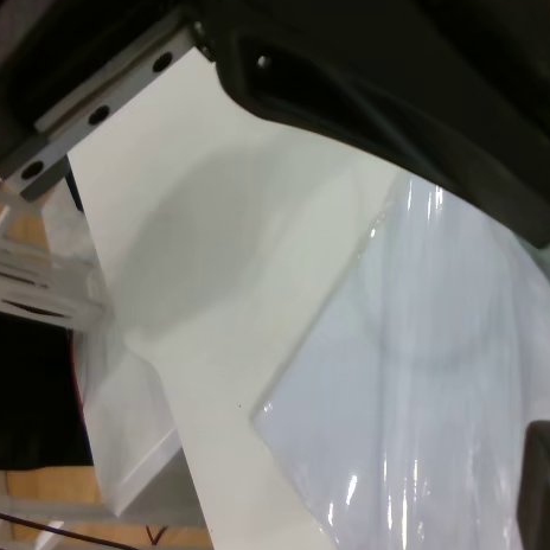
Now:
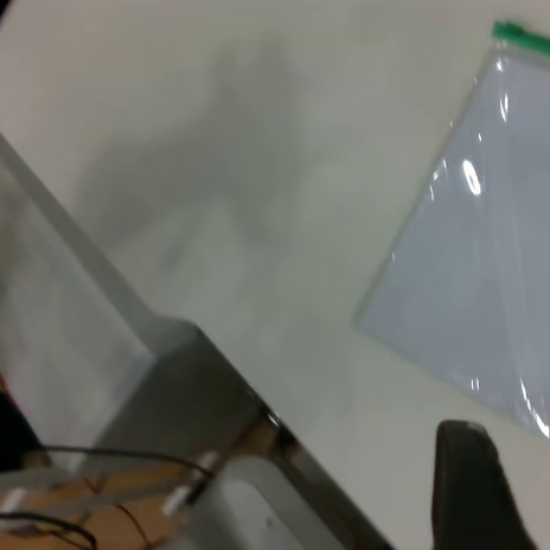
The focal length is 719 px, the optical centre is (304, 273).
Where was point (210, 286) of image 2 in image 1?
[180, 341]
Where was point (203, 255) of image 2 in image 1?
[183, 302]
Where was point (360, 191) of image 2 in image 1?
[350, 249]
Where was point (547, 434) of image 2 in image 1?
out of view
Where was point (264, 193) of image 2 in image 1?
[254, 237]
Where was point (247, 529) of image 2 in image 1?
out of view
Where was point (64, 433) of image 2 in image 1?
[112, 476]
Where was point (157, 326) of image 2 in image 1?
hidden
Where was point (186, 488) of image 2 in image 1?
out of view
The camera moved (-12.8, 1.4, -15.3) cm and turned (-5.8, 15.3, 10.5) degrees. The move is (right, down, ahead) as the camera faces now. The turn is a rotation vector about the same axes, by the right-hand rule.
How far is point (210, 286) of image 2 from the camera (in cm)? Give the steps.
Match in image 1: (180, 341)
Lens distortion: small
With the camera's turn undone = (180, 341) rotated by (5.8, -15.3, -10.5) degrees = (-21, 312)
Shift in x = -21 - 210 = -231 px
Pixels from centre = -21 - 304 = -325 px
Depth = (focal length × move right - pixels from centre × move ahead) / shift = (719 × (-12.8) - (-325) × (-15.3)) / (-231) = (-9203.2 - 4972.5) / (-231) = -14175.7 / (-231) = 61.4 cm
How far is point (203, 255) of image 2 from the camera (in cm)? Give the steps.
Match in image 1: (183, 302)
Lens distortion: small
With the camera's turn undone = (183, 302) rotated by (5.8, -15.3, -10.5) degrees = (-27, 271)
Shift in x = -27 - 203 = -230 px
Pixels from centre = -27 - 304 = -331 px
Depth = (focal length × move right - pixels from centre × move ahead) / shift = (719 × (-12.8) - (-331) × (-15.3)) / (-230) = (-9203.2 - 5064.3) / (-230) = -14267.5 / (-230) = 62.0 cm
